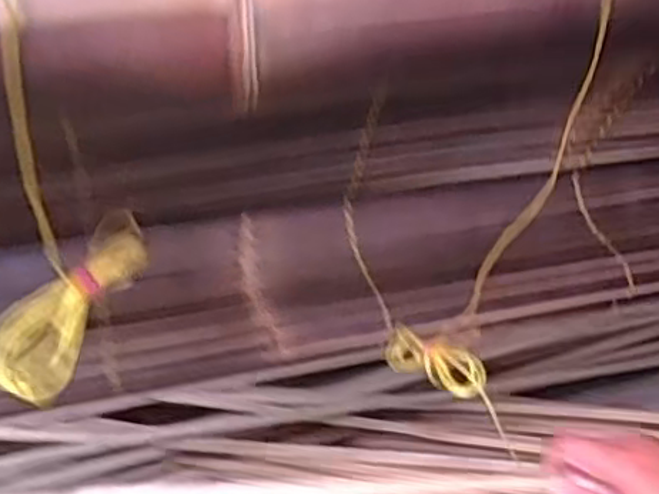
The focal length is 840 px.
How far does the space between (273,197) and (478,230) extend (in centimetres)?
16.7

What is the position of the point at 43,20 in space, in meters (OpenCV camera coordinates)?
(-0.089, -0.071, 0.259)

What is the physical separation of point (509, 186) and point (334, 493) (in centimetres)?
26.7

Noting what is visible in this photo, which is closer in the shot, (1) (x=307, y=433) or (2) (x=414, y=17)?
(2) (x=414, y=17)

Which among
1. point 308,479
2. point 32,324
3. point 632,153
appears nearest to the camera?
point 32,324

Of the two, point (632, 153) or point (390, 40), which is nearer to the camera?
point (390, 40)

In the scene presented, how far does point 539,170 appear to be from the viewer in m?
0.65

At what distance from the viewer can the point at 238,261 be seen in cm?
59.9

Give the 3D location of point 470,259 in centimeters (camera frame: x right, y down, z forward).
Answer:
(10.8, 0.9, 64.7)

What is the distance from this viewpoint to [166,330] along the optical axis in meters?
0.55

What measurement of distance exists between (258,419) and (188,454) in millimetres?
90

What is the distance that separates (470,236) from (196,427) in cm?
46.9

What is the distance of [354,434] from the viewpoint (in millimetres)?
1008

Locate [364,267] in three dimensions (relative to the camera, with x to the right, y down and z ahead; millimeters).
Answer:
(26, 15, 615)

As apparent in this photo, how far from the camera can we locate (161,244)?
0.59 metres

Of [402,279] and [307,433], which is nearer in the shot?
[402,279]

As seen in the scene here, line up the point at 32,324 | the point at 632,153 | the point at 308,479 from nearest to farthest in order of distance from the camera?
1. the point at 32,324
2. the point at 632,153
3. the point at 308,479

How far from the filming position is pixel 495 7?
29.2 cm

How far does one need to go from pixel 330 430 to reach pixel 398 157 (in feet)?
1.64

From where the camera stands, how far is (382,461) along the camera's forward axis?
996mm

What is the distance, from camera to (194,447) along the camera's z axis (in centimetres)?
96.6

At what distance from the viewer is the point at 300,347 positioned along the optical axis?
56.7 cm

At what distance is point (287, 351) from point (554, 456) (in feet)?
0.76
